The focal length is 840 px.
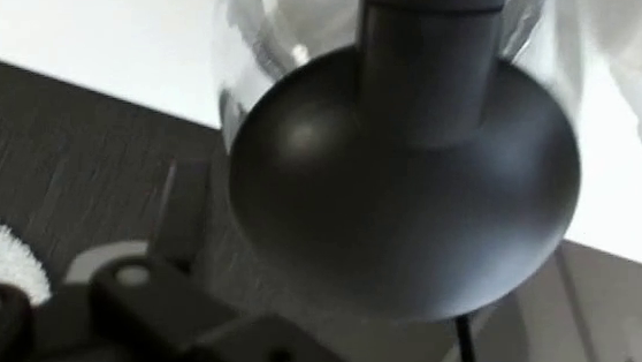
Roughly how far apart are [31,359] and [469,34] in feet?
0.499

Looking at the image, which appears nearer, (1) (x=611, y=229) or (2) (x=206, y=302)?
(2) (x=206, y=302)

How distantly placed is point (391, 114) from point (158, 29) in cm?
27.5

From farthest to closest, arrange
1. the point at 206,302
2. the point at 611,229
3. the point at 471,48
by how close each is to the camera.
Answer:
the point at 611,229 > the point at 471,48 > the point at 206,302

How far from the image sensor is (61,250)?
1.100 metres

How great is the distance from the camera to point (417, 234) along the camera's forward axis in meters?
0.244

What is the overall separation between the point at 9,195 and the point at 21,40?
59.0cm

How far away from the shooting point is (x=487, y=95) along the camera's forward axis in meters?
0.236

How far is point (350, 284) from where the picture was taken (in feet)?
0.834

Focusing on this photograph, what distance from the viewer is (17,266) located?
1.073 meters

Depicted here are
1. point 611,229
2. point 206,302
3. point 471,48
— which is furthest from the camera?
point 611,229

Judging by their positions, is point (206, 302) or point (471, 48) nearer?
point (206, 302)

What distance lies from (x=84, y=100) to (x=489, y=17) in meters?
0.821

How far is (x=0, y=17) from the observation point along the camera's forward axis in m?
0.473

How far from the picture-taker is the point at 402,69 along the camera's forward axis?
0.229 meters

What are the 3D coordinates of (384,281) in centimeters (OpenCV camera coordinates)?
(1.8, 2.9, 25.1)

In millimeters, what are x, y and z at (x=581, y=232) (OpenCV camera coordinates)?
(172, 33, 573)

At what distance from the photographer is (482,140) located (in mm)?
239

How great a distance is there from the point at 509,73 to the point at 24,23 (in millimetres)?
330

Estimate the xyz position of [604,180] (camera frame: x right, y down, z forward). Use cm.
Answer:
(17.8, -0.1, 54.2)

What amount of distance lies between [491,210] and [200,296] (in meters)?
0.148

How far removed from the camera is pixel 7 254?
105.5cm
